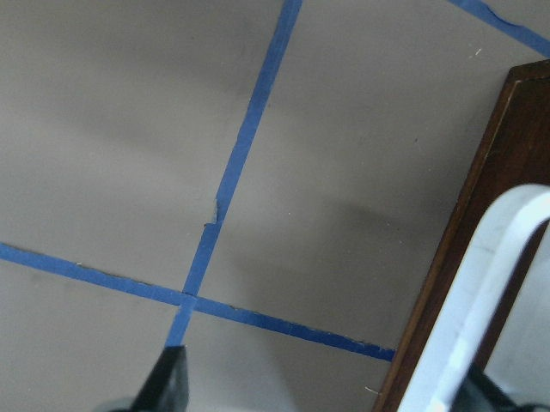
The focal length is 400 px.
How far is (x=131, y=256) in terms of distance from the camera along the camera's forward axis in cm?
24.9

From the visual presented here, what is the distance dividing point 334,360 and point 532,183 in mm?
177

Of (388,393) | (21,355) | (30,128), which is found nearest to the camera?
(30,128)

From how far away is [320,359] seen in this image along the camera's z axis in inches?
11.39

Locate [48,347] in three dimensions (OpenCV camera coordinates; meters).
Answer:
(-0.147, 0.091, 0.251)

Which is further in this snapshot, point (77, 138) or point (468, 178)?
point (468, 178)

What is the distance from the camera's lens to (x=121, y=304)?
254 mm

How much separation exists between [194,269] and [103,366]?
0.088 meters

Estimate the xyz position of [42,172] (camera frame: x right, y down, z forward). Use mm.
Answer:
(-137, -18, 229)

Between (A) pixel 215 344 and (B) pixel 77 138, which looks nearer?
(B) pixel 77 138

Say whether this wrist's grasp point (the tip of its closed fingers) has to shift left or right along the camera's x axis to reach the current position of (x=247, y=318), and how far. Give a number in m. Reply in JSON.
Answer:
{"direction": "left", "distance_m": 0.033}

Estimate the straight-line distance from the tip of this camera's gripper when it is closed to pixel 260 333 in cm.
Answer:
12.3

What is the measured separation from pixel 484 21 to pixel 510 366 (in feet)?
0.694

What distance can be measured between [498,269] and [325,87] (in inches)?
5.94

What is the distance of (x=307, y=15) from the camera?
0.239 metres

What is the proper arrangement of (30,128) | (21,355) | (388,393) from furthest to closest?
(388,393) > (21,355) > (30,128)

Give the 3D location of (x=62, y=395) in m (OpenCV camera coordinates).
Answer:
(-0.143, 0.126, 0.259)

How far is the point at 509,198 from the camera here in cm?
16.6

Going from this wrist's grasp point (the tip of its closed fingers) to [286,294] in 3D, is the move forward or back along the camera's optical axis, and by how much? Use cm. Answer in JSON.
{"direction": "forward", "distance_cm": 11.4}

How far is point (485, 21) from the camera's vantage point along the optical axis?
0.854 feet

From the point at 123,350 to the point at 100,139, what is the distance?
0.450ft

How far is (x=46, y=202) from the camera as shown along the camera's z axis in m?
0.233

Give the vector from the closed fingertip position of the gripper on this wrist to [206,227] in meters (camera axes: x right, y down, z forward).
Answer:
(-0.058, -0.044, 0.094)

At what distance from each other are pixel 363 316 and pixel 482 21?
0.216 m

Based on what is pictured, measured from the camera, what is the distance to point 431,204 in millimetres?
280

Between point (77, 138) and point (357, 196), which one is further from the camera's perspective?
point (357, 196)

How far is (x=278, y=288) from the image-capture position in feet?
0.892
